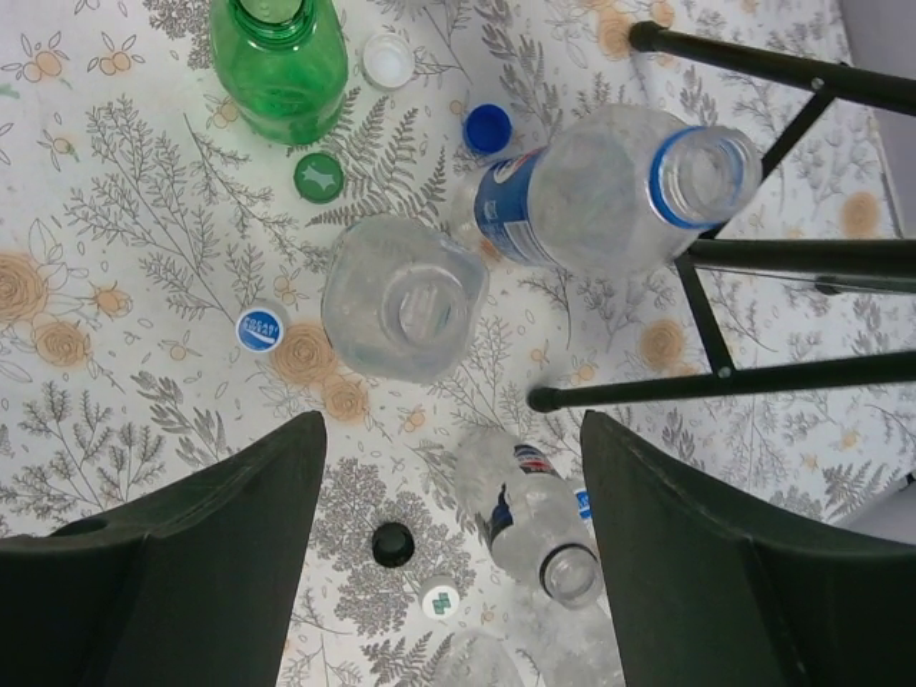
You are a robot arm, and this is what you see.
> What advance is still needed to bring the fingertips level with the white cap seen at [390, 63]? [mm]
Approx. 272 millimetres.
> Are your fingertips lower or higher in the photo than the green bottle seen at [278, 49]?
In the photo, the fingertips appear lower than the green bottle seen at [278, 49].
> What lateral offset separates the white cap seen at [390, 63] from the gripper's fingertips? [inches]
Best guess: 1.6 inches left.
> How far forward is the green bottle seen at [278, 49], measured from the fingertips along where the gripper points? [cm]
Approx. 13.6 centimetres.
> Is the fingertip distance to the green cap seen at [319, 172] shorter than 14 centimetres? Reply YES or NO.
NO
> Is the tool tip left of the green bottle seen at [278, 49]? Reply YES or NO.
NO
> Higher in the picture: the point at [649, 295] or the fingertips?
In the picture, the point at [649, 295] appears higher than the fingertips.
